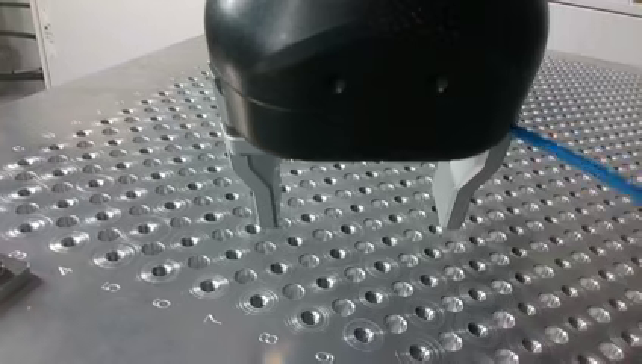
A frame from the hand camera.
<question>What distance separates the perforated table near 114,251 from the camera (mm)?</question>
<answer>182</answer>
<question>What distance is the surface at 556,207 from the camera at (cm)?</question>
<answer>26.4</answer>
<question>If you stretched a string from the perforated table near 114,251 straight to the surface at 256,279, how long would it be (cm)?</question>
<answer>5.8</answer>
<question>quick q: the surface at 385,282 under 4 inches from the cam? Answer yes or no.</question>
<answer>no</answer>
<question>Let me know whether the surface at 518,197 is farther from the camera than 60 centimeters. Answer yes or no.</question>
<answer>no</answer>
